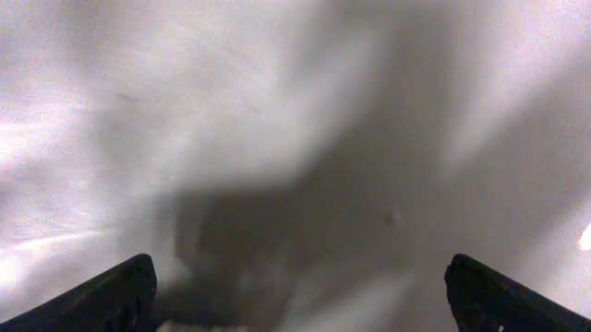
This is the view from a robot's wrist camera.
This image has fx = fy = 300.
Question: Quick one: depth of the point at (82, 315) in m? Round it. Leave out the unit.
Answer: 0.07

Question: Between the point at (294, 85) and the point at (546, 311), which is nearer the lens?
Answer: point at (546, 311)

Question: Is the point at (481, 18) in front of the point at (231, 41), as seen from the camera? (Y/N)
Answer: N.

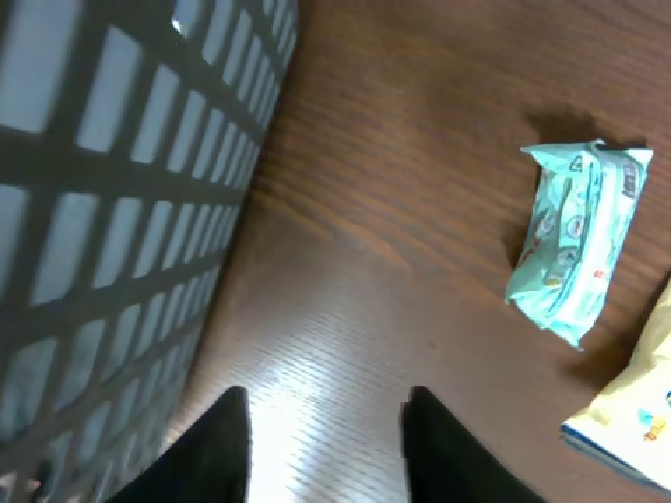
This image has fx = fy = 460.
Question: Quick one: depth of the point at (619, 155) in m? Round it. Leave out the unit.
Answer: 0.27

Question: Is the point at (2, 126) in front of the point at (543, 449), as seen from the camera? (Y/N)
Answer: Y.

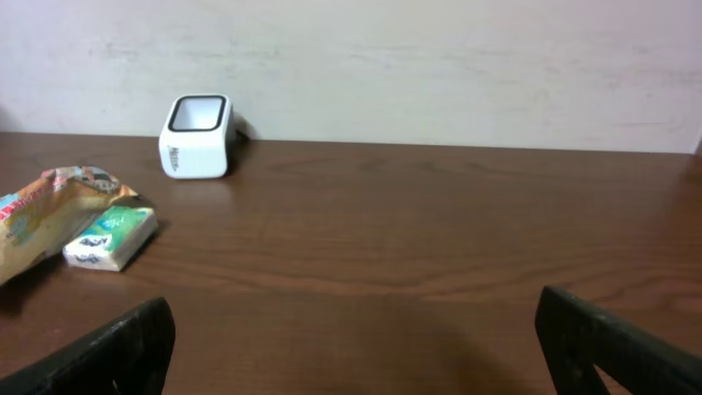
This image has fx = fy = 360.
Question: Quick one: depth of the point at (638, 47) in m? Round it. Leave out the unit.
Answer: 0.51

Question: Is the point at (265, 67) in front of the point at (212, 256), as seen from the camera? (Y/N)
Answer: N.

